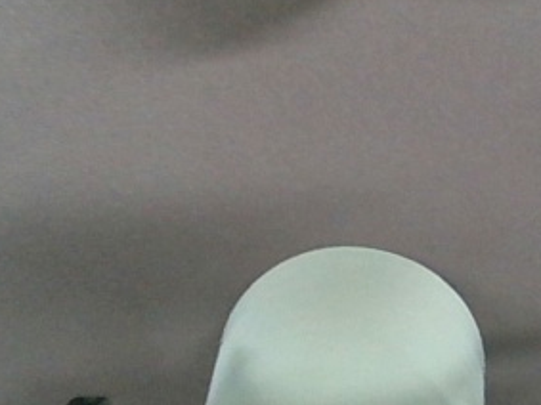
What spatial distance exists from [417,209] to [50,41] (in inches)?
4.23

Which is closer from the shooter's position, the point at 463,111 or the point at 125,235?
the point at 463,111

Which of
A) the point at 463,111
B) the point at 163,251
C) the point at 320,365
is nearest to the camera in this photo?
the point at 320,365

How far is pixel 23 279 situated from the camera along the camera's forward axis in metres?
0.222

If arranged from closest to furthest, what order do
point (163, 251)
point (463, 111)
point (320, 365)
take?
point (320, 365) < point (463, 111) < point (163, 251)

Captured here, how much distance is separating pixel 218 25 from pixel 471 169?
0.252 ft

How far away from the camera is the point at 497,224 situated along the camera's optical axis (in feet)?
0.652

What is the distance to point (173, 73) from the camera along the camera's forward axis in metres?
0.199

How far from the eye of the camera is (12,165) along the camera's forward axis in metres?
0.212

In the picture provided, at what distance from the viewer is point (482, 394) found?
205mm

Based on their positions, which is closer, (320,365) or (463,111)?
(320,365)

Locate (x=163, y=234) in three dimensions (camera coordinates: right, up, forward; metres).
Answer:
(-0.029, -0.009, 0.213)

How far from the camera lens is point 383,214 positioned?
0.665ft

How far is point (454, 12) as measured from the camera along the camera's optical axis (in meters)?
0.184

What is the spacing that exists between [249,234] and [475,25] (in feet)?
0.273

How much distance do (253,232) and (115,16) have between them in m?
0.068

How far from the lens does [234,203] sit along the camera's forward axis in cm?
20.7

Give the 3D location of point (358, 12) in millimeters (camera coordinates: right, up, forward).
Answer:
(23, 49, 187)

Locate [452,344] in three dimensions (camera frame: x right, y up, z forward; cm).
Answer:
(4.5, -3.5, 18.2)

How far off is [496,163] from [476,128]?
1.1 cm

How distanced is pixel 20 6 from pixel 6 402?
11.7 cm

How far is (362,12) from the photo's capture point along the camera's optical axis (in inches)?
7.37

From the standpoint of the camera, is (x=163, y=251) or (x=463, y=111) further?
(x=163, y=251)
